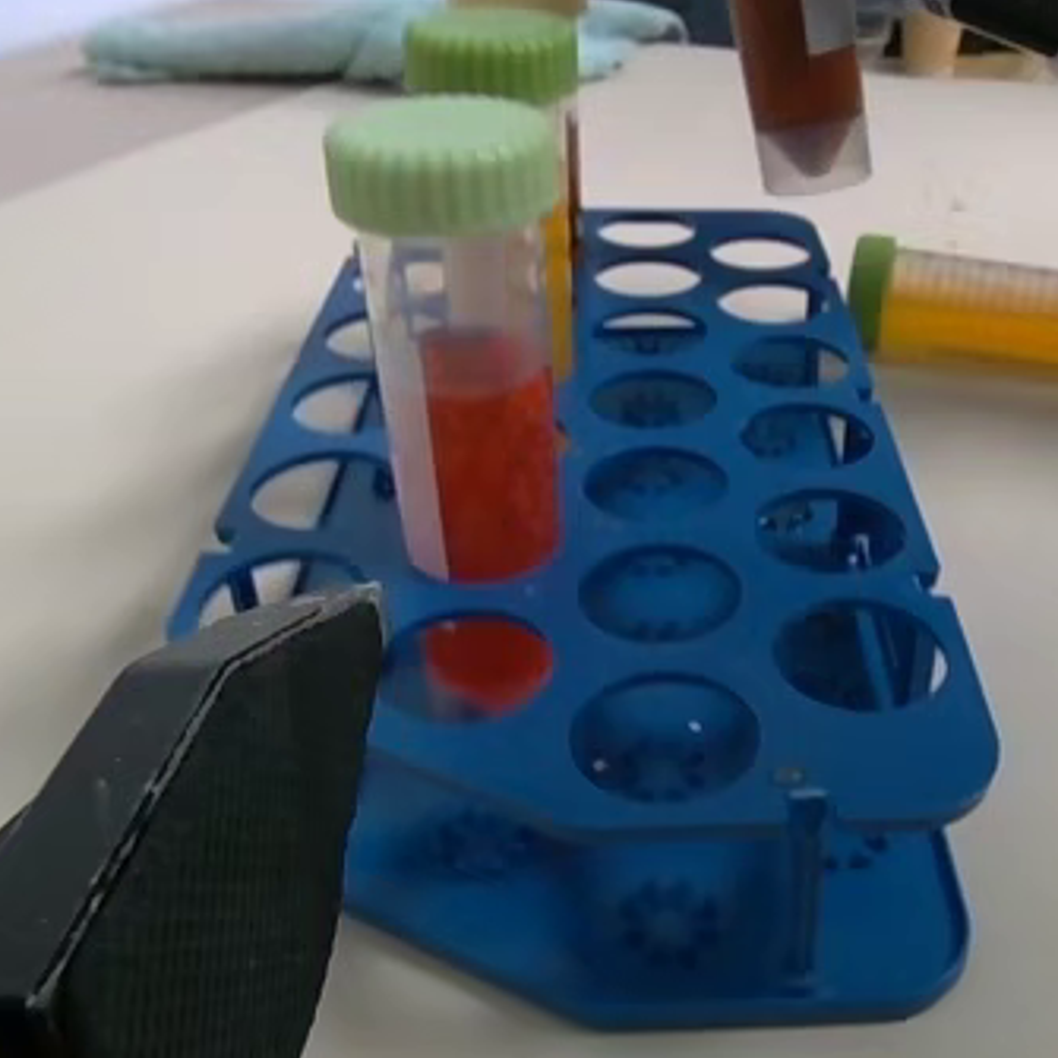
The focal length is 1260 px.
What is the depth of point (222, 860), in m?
0.071
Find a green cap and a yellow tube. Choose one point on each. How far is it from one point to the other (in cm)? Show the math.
Green cap: pixel (412, 165), depth: about 17.2 cm
Yellow tube: pixel (926, 307), depth: about 38.5 cm
Offset across the image: about 11.0 cm
Depth offset = 38.5 - 17.2 = 21.3 cm
Straight-line distance = sqrt(offset across the image^2 + depth offset^2) = sqrt(11.0^2 + 21.3^2) = 24.0 cm
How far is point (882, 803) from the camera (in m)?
0.168
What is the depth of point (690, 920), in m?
0.200
